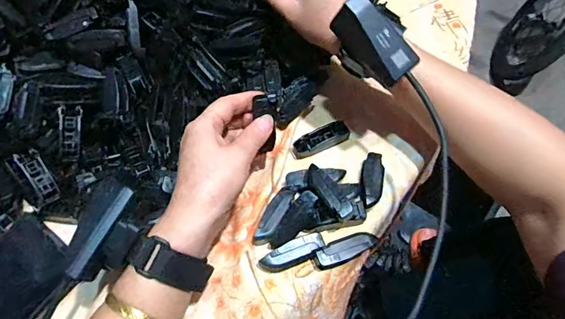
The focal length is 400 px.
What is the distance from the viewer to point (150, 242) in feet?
0.878

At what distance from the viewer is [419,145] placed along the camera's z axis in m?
0.393

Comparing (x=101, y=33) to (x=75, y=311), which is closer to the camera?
(x=75, y=311)

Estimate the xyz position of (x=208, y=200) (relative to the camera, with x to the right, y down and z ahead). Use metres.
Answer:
(-0.052, 0.029, 0.280)

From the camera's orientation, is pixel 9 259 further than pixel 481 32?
No

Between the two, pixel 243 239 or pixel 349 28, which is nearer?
pixel 349 28

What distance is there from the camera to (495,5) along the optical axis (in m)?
1.684

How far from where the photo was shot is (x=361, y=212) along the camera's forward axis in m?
0.349

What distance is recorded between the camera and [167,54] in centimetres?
37.0

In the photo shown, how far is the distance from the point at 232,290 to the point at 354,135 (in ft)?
0.619

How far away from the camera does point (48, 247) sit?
12.90 inches

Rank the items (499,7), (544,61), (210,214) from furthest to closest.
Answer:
(499,7)
(544,61)
(210,214)

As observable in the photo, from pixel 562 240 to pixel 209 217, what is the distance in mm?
262

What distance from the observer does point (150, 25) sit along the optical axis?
0.367m

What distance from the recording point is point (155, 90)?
1.201 ft

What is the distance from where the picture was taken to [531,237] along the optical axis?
0.328 metres

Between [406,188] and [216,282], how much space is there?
0.629 feet

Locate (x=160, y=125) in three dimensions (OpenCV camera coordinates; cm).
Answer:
(-11.2, -3.1, 36.5)

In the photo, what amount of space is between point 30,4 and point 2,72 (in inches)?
2.53

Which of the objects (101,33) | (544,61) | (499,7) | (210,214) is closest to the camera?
(210,214)

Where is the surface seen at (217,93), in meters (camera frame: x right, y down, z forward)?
(-0.061, -0.061, 0.372)

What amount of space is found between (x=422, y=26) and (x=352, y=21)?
0.217 meters

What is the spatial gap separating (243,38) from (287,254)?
21.1 centimetres
